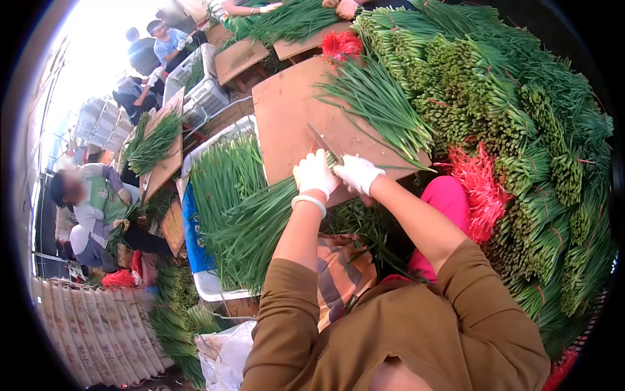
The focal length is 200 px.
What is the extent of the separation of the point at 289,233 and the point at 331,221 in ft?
1.455

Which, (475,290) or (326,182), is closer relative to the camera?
(475,290)

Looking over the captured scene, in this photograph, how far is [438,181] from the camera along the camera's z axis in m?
0.418

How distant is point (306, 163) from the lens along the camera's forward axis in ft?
1.591

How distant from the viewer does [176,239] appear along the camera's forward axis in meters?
0.848

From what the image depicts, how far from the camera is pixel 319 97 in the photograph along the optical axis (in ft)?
1.987

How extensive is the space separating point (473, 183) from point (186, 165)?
1081 millimetres

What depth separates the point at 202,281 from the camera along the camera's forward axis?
654 mm

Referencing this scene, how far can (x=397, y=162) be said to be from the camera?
499 millimetres

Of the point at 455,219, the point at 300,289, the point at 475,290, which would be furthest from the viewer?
the point at 455,219

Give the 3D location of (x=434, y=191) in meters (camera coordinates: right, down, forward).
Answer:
(0.272, -0.012, 0.418)

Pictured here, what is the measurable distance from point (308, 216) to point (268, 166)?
0.304 m

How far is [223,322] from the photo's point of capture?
0.839 m

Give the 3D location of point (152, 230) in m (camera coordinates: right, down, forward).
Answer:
(-1.234, 0.254, 1.080)

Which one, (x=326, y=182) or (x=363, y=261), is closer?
(x=326, y=182)

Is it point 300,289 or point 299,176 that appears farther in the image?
point 299,176

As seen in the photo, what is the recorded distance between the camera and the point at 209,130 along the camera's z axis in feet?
4.303

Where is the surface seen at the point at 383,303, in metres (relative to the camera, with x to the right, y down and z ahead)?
(0.098, 0.164, 0.264)

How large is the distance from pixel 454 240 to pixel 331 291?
1.013 feet

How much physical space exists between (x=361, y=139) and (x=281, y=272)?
1.347ft

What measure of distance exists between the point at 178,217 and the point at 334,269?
2.883 ft

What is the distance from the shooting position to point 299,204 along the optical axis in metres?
0.410

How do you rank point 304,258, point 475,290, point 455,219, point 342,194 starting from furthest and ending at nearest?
point 342,194 > point 455,219 > point 304,258 > point 475,290
